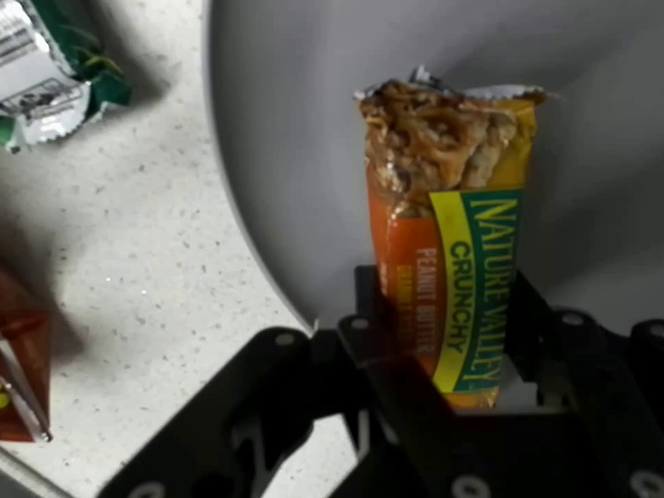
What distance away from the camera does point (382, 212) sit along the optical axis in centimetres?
13.8

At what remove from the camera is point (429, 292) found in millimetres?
142

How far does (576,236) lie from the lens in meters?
0.179

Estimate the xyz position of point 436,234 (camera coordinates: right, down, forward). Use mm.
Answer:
(28, -4, 135)

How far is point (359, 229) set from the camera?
18.0cm

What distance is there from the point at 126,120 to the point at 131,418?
0.135 meters

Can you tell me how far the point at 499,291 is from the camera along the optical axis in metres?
0.142

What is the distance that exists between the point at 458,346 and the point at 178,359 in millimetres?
123

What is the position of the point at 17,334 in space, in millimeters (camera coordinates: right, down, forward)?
(-116, 32, 190)

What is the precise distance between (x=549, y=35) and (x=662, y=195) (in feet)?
0.227

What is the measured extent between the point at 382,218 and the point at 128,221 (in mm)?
102

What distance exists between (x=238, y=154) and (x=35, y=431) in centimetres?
11.7

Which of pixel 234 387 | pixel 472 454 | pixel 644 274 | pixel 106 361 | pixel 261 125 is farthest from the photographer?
pixel 106 361

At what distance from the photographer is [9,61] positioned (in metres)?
0.142

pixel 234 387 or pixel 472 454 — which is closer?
pixel 472 454

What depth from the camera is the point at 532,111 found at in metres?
0.124

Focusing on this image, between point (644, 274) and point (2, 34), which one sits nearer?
point (2, 34)

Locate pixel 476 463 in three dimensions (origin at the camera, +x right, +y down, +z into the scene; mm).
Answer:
(21, 31, 73)

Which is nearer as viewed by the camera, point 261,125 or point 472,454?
point 472,454

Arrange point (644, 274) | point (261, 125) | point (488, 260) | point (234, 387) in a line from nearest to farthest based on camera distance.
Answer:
point (234, 387), point (488, 260), point (261, 125), point (644, 274)

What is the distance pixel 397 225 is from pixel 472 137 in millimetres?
29

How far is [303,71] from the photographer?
158 millimetres

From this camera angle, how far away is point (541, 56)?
154 millimetres
